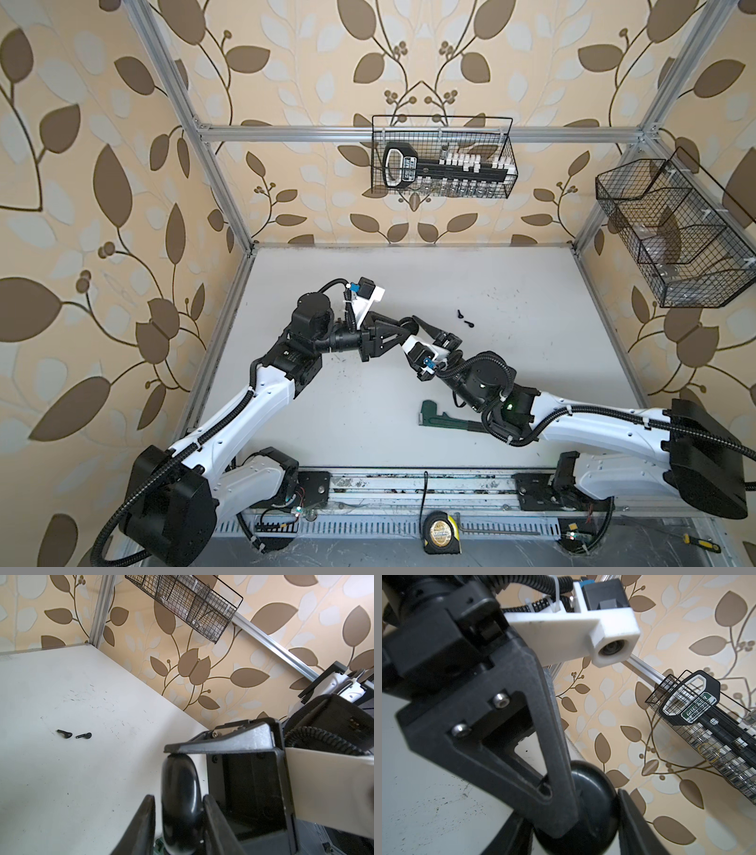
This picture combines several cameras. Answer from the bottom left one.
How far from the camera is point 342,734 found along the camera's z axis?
0.155 meters

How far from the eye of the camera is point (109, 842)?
0.899ft

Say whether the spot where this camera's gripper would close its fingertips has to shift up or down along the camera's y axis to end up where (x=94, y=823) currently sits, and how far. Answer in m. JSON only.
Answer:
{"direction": "down", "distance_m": 0.137}

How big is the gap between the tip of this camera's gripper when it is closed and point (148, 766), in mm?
358

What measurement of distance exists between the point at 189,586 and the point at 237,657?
30.7cm

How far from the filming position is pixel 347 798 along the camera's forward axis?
0.098m

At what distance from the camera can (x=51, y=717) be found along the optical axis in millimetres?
367

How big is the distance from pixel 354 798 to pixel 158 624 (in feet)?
2.431

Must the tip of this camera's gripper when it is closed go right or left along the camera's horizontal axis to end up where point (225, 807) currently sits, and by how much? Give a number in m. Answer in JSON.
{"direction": "right", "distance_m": 0.041}

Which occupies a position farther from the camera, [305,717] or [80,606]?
[80,606]

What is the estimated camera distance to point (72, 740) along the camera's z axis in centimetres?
35.9

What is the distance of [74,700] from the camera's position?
1.428 feet

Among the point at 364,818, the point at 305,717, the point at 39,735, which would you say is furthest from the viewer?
the point at 39,735

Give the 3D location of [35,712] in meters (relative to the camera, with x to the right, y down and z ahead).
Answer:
(-0.362, -0.005, 0.354)

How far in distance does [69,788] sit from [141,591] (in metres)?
0.698

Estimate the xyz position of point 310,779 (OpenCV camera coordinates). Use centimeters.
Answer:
(8.7, 4.3, 11.6)

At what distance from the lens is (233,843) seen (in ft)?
0.205

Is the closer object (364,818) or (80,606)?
(364,818)

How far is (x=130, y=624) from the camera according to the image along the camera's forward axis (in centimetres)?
69.3

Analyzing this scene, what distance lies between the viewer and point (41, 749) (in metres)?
0.309

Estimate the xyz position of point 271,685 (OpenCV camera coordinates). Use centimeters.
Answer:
(35.5, -11.7, 67.9)

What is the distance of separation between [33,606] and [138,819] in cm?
67.3

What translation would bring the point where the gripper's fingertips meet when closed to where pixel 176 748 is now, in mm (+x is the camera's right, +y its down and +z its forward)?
(0, -32, 0)

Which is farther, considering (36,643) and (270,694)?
(270,694)

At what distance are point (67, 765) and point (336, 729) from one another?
0.435 meters

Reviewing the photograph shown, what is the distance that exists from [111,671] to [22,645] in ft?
0.881

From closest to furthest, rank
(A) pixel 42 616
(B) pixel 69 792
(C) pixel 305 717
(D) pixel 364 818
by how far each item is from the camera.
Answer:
(D) pixel 364 818 → (C) pixel 305 717 → (B) pixel 69 792 → (A) pixel 42 616
